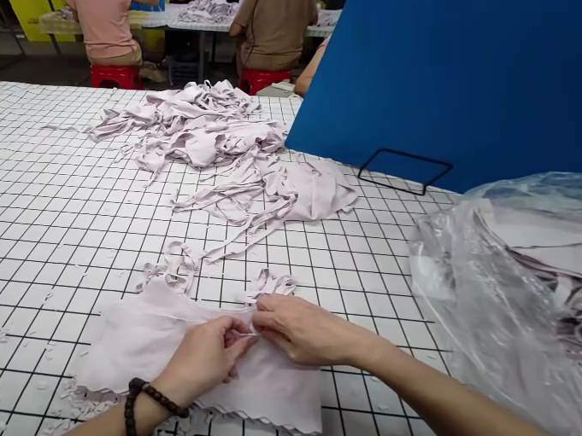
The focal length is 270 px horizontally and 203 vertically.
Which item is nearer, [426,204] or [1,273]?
[1,273]

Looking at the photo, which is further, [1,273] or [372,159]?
[372,159]

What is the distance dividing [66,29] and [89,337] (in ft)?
8.727

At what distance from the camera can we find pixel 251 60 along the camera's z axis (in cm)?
175.9

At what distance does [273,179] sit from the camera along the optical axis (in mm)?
635

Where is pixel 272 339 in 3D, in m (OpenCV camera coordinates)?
(-0.025, 0.201, 0.353)

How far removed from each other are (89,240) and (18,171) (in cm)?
36.1

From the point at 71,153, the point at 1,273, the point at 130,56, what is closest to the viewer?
the point at 1,273

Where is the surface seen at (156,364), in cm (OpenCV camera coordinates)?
(-16.5, 25.0, 31.2)

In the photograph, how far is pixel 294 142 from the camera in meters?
0.738

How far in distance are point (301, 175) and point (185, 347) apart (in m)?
0.483

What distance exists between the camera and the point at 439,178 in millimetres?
777

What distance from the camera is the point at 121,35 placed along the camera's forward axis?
1407 mm

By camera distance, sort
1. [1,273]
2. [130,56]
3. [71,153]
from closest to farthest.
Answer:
[1,273]
[71,153]
[130,56]

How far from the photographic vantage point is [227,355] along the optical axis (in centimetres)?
31.4

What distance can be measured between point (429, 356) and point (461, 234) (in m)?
0.235

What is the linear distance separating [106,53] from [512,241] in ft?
7.443

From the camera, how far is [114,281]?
0.373m

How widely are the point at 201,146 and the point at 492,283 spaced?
1.915 ft

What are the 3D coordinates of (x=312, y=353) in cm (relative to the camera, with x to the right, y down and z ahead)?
(1.8, 19.1, 31.5)

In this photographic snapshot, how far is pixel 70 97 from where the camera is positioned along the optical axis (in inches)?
28.35

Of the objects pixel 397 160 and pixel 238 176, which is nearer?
pixel 238 176

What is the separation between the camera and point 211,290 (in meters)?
0.421
